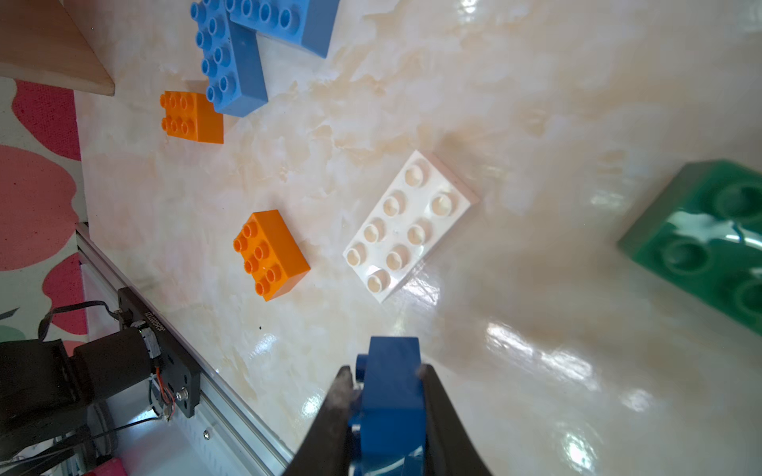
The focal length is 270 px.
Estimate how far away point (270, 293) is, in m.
0.174
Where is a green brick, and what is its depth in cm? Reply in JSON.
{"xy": [694, 238], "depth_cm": 7.3}
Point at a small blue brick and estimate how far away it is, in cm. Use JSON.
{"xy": [236, 93], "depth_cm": 16.5}
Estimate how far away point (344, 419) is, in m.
0.065
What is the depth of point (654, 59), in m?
0.086
